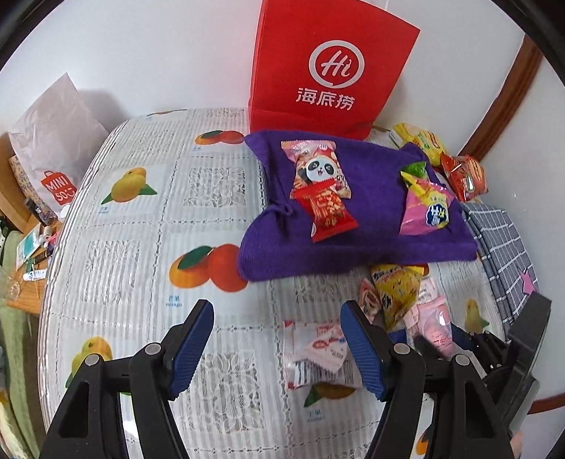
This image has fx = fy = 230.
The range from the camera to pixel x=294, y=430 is 14 cm.
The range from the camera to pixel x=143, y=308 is 18 cm.
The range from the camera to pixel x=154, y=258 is 21 cm.
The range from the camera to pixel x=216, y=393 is 15 cm.
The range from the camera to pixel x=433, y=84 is 38 cm.
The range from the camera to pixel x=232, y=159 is 32 cm.
